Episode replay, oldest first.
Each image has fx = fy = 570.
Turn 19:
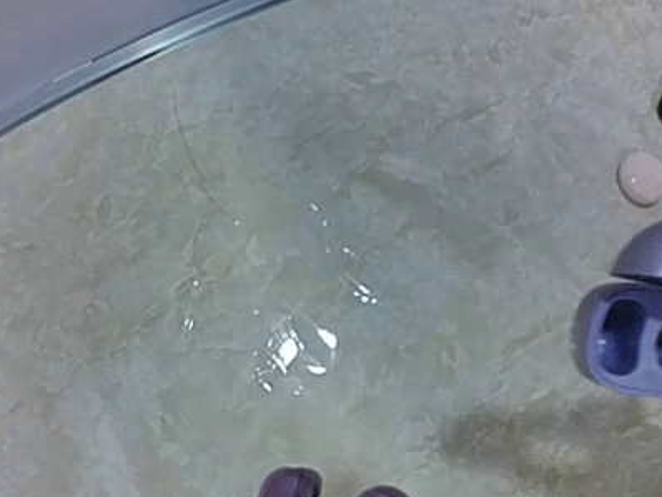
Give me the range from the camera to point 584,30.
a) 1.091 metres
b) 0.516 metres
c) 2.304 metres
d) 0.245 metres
b
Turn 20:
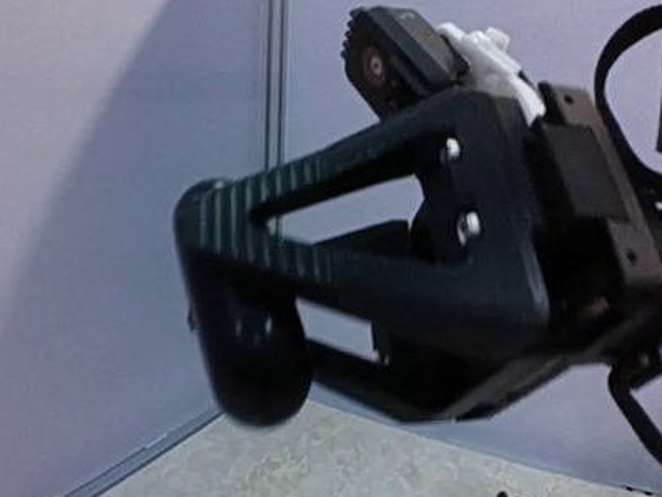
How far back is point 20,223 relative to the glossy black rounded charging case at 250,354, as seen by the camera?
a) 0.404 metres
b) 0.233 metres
a
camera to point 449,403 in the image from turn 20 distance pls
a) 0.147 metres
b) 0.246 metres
a
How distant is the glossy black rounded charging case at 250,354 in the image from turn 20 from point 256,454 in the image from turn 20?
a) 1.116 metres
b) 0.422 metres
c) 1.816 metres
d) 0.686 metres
d
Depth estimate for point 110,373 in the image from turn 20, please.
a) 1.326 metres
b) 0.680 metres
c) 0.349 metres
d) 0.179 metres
b
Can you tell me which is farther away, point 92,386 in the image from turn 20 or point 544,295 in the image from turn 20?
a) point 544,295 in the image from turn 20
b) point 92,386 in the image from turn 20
b
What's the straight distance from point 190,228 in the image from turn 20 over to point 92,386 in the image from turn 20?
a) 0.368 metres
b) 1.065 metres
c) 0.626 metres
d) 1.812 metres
c
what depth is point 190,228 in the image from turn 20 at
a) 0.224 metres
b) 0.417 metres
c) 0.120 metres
c
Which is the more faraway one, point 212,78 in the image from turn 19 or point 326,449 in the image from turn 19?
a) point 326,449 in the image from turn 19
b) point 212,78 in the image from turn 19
b
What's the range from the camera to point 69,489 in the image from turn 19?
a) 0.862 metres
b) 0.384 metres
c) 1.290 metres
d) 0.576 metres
b
